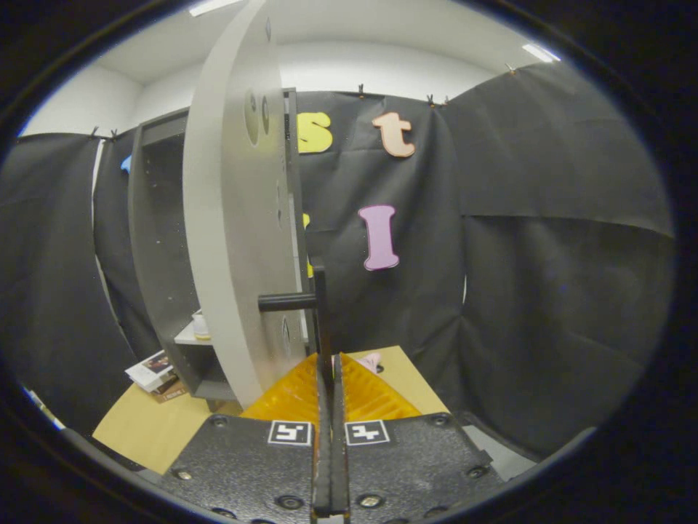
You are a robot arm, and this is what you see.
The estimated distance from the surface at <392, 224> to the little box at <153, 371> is 118.6 cm.
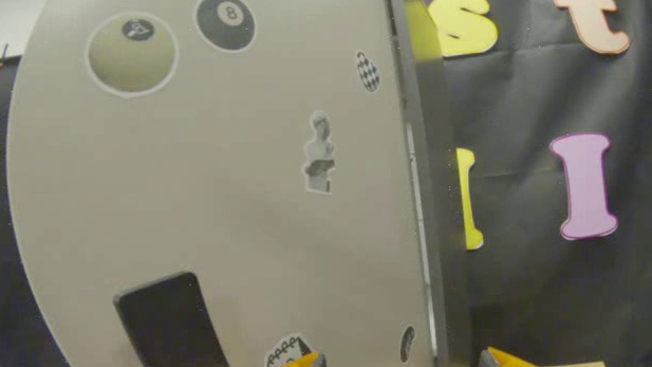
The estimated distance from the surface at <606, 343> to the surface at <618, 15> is 119.0 cm.
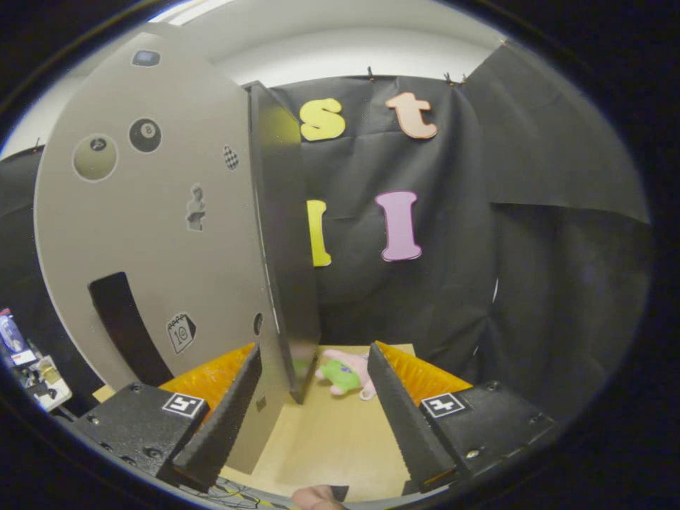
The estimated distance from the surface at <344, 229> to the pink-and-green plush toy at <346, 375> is 64.7 cm.
